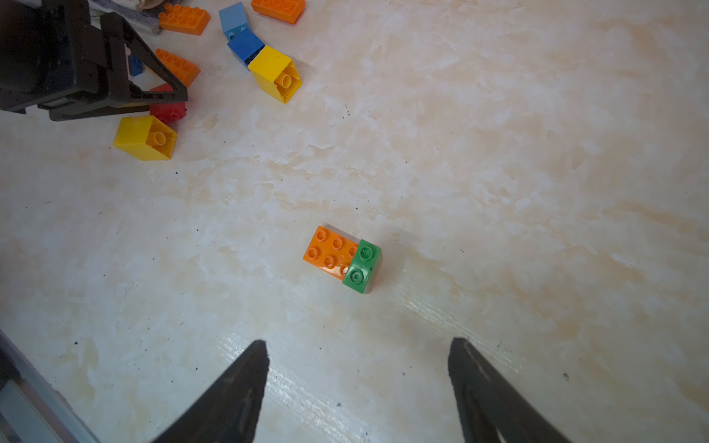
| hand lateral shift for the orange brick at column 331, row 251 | left: 23 millimeters |
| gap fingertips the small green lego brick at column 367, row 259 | 80 millimeters |
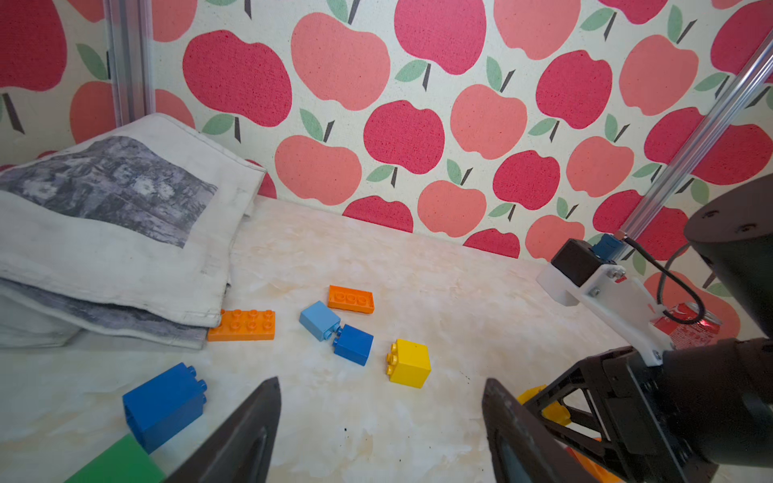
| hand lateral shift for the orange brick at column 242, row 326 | left: 150 millimeters |
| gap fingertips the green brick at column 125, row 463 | 189 millimeters |
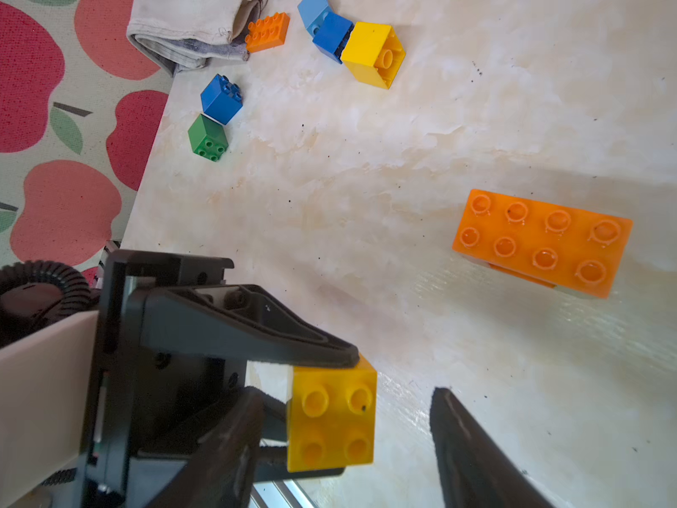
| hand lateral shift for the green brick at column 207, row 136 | left: 174 millimeters |
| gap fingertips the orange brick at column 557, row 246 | 112 millimeters |
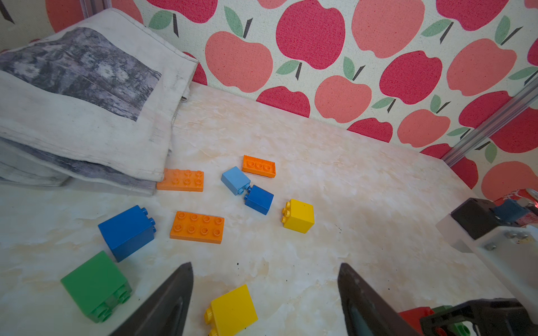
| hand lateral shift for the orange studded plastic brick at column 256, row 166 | left: 16 millimeters |
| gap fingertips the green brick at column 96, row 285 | 169 millimeters |
